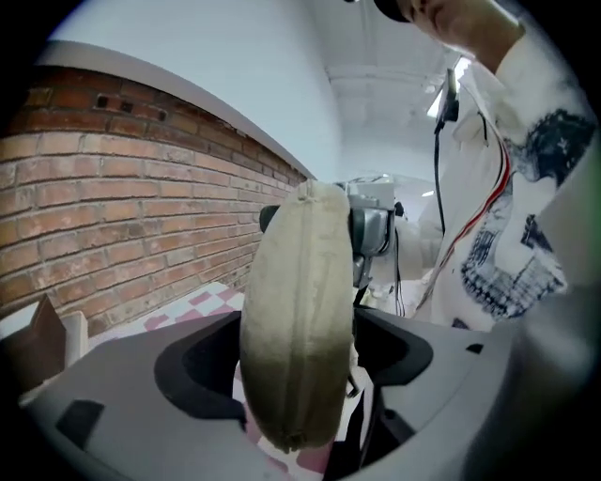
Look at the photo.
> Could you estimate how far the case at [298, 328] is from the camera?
Roughly 0.060m.
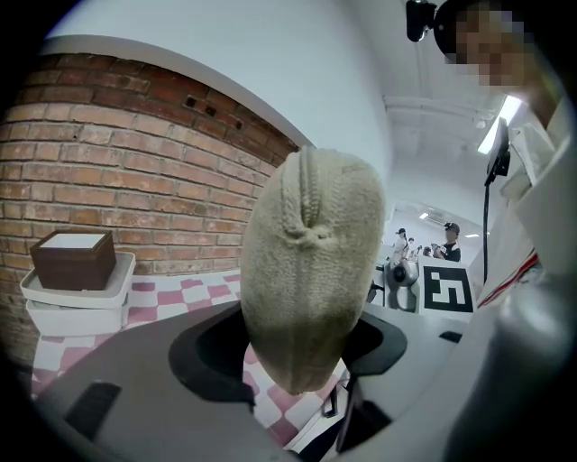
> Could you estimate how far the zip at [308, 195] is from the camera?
Roughly 0.060m.
